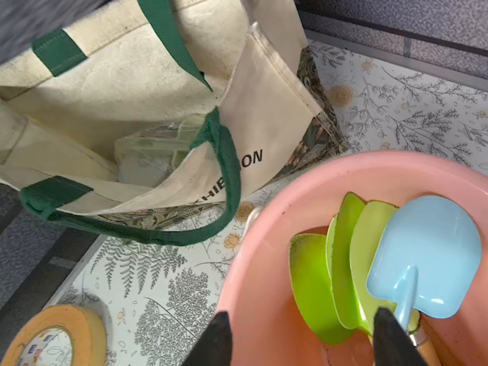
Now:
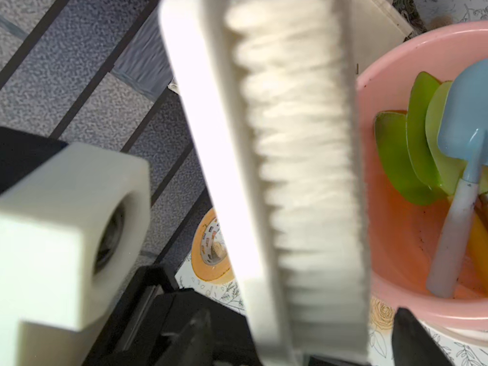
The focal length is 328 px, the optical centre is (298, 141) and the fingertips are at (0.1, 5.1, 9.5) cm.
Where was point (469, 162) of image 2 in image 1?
[399, 305]
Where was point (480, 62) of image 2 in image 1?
[419, 199]
